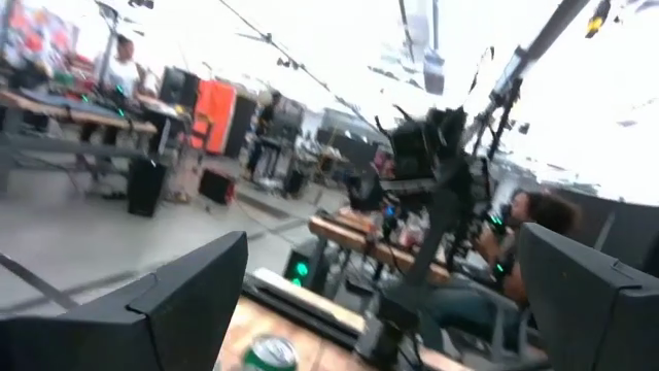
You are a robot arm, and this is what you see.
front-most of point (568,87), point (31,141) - Point (31,141).
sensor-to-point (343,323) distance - 2.6 feet.
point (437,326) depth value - 5.9 feet.
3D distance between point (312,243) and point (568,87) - 12.6 feet.
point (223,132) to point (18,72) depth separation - 9.3 feet.
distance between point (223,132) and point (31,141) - 10.0 feet.
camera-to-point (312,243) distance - 8.4 feet.
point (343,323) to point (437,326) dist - 4.0 feet.
